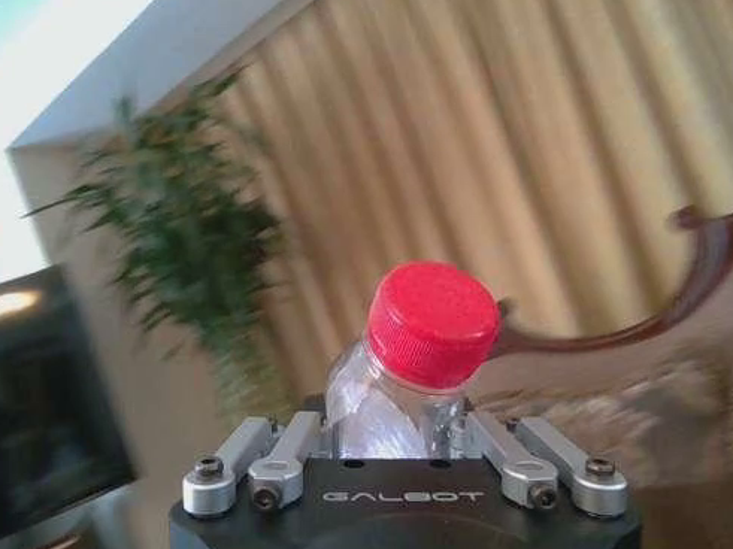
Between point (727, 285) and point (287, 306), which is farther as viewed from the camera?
point (287, 306)

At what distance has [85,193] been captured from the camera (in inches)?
85.36

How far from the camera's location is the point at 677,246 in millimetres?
1942

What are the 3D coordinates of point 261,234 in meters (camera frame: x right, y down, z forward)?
(-0.424, -0.161, 2.367)

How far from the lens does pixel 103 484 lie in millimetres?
2279

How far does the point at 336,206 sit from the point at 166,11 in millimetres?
1043

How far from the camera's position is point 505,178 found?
88.28 inches

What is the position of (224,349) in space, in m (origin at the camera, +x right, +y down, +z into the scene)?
(-0.533, 0.284, 2.189)

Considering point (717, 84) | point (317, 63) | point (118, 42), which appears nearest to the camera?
point (717, 84)

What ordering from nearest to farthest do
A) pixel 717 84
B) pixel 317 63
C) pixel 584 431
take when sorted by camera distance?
pixel 584 431 → pixel 717 84 → pixel 317 63

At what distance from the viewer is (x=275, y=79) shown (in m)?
2.71

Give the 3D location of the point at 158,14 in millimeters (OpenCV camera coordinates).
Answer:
(-749, -941, 2081)

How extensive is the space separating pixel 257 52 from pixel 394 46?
28.44 inches

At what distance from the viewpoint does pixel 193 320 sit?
7.153 feet

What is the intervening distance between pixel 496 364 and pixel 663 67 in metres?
1.12

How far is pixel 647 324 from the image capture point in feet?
5.23

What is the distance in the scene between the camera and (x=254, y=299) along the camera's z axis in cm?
224.0

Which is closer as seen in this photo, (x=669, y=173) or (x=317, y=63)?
(x=669, y=173)

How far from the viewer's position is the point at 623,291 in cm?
211.1

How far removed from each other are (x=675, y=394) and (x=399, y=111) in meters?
1.55

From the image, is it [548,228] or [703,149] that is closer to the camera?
[703,149]

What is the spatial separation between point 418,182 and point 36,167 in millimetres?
1769

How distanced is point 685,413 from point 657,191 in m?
0.93
